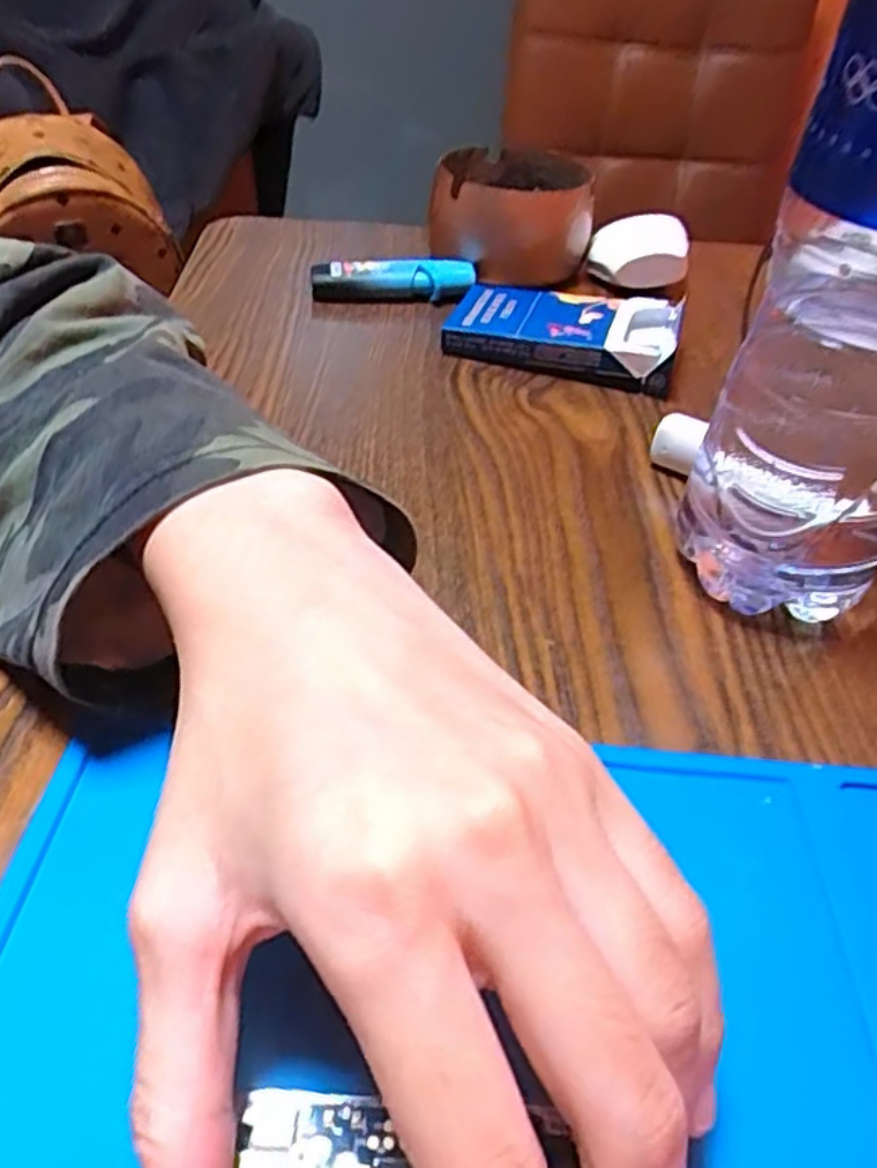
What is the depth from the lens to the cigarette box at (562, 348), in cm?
39.3
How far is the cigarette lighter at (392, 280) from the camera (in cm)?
42.7
